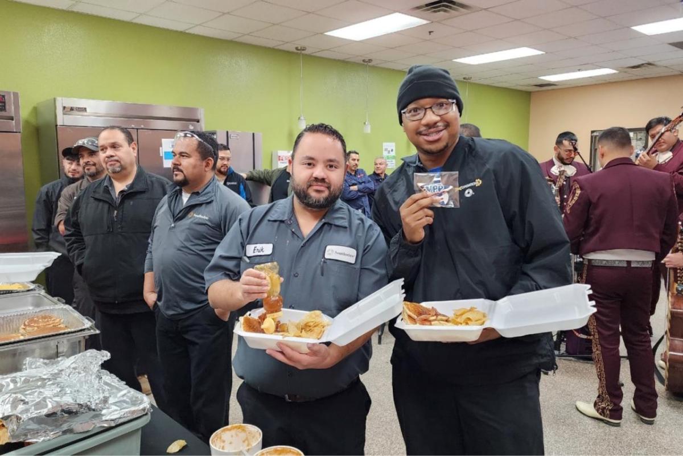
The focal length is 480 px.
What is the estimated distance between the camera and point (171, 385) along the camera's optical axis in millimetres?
2652

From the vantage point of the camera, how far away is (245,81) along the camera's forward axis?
6.79m

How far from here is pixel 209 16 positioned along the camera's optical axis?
5.46 meters

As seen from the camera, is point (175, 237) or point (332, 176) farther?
point (175, 237)

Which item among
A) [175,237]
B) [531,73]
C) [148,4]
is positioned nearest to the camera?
[175,237]

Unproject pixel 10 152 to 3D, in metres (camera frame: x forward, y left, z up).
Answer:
(4.51, 3.11, 0.71)

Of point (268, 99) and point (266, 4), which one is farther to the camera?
point (268, 99)

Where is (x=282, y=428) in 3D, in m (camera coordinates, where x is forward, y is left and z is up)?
(1.63, 0.20, -0.68)

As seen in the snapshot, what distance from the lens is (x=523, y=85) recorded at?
1062cm

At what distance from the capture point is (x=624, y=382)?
376cm

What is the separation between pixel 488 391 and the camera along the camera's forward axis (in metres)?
1.53

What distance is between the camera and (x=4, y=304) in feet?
7.47

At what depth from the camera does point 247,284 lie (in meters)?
1.43

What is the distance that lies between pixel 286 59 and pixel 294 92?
1.61 feet

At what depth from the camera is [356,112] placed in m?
8.21

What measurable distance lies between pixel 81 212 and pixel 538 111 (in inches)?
432

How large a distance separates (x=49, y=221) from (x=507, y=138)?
9.51 meters

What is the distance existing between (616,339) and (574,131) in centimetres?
906

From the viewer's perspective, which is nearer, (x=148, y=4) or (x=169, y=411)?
(x=169, y=411)

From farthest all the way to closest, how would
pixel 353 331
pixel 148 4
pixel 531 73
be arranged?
pixel 531 73, pixel 148 4, pixel 353 331

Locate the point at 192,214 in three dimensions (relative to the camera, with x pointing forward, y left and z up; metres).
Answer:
(2.62, 0.82, 0.07)

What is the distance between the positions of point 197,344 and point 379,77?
6.95m

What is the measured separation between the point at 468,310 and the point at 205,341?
1594 mm
